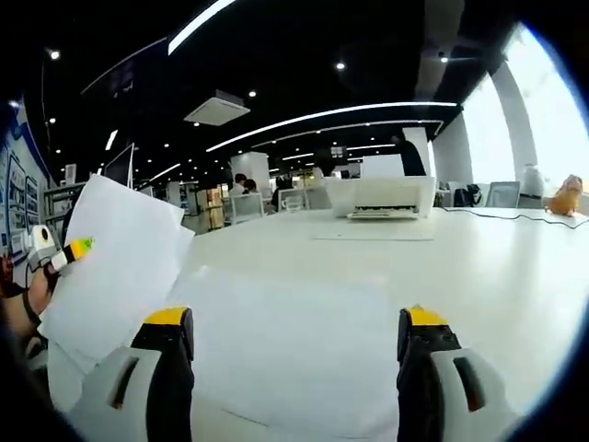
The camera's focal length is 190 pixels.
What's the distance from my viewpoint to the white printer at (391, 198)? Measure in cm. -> Its depth is about 65.7 cm.
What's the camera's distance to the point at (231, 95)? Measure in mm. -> 2676 mm, roughly.
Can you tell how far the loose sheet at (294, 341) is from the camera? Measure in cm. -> I'd estimate 14.1 cm.
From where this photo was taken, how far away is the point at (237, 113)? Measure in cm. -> Maybe 304.3 cm.
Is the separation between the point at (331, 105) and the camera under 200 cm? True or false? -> false
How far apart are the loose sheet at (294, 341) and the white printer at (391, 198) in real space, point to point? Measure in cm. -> Straight line: 65.8 cm.
